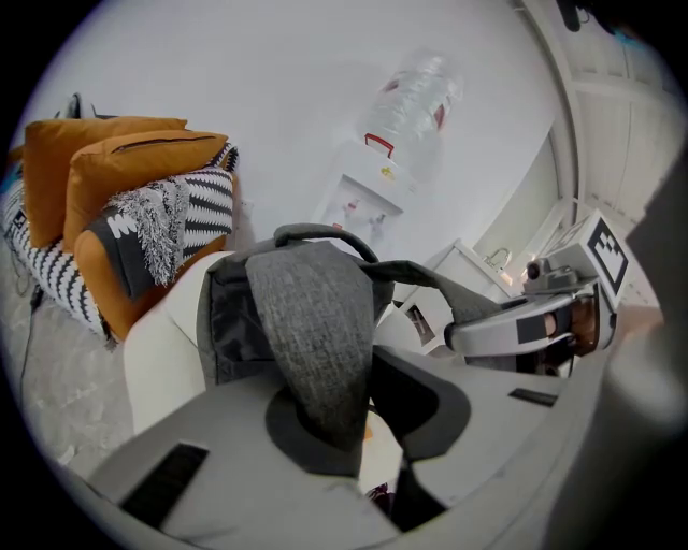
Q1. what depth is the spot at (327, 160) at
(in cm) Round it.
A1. 62 centimeters

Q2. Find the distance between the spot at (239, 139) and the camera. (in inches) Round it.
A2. 19 inches

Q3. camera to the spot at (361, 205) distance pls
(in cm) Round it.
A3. 49 centimeters

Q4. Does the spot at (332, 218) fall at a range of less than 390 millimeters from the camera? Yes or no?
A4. no

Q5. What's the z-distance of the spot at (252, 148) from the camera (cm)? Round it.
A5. 52 centimeters

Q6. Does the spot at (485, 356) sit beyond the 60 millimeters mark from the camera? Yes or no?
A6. yes

